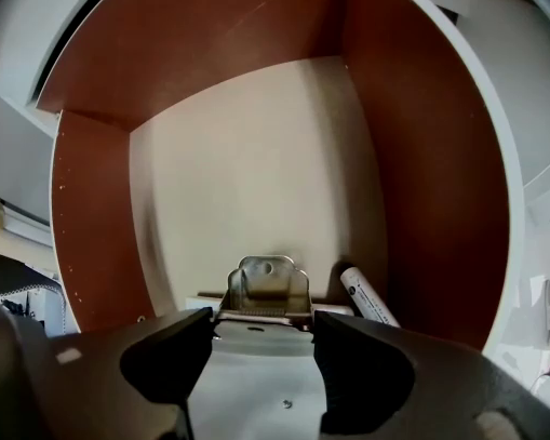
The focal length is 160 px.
**Question:** Could you tell me how far apart the drawer at (241,165) and the white tube at (367,296) really are? Round it.
**Answer:** approx. 15 centimetres

**Question:** So how far away from us is pixel (389,135) in this picture? Round it.
**Answer:** approx. 10 centimetres

**Question:** Distance of the white tube at (367,296) from the lens? Round it.
**Answer:** approx. 11 centimetres

**Question:** The drawer at (241,165) — depth? Round it.
**Answer:** approx. 14 centimetres

**Question:** Give me the depth of pixel (295,267). Round it.
**Answer:** approx. 13 centimetres

**Question:** How much is the distance from pixel (169,240) to pixel (389,135)? Round it.
**Answer:** approx. 22 centimetres

**Question:** I'd like to know how much farther pixel (349,268) is than pixel (410,265) from where the camera is. Round it.
**Answer:** approx. 3 centimetres

